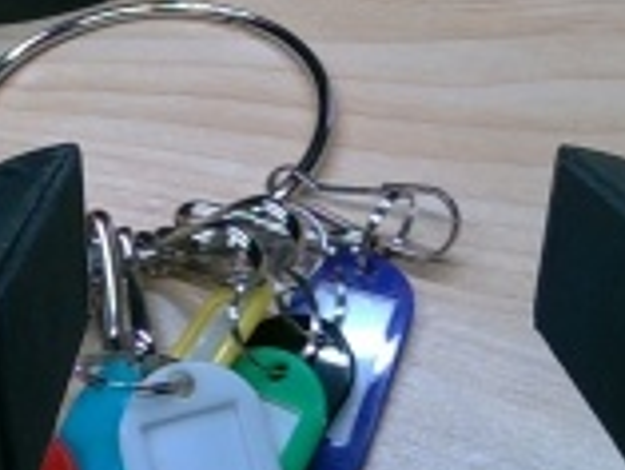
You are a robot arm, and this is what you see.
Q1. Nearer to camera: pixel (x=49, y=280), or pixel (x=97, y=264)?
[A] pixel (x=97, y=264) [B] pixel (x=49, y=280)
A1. [B] pixel (x=49, y=280)

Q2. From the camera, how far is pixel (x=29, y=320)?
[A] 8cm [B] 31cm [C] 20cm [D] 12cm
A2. [A] 8cm

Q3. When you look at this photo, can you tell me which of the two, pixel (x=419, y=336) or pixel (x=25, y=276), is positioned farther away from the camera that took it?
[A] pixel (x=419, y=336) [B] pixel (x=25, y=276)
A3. [A] pixel (x=419, y=336)

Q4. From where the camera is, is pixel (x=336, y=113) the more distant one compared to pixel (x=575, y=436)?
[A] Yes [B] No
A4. [A] Yes

